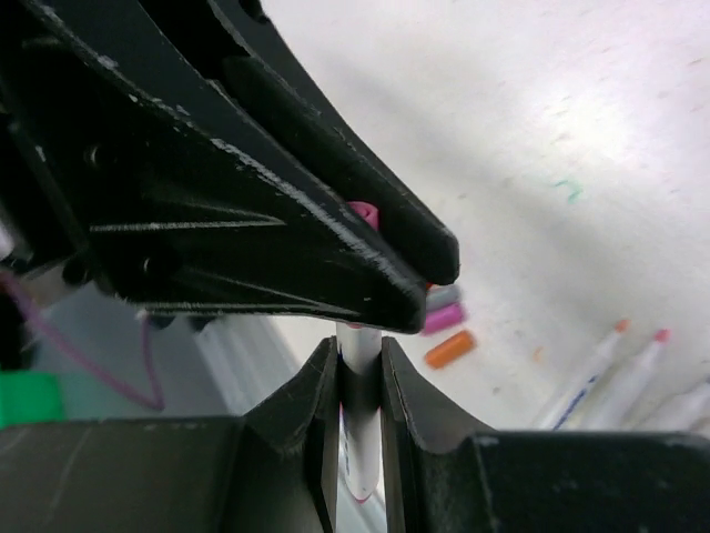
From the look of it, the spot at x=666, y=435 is 0.033 metres from the camera.
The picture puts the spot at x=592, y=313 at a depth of 0.228 metres.
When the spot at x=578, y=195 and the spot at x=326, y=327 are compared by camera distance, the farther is the spot at x=326, y=327.
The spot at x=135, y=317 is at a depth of 0.545 metres.
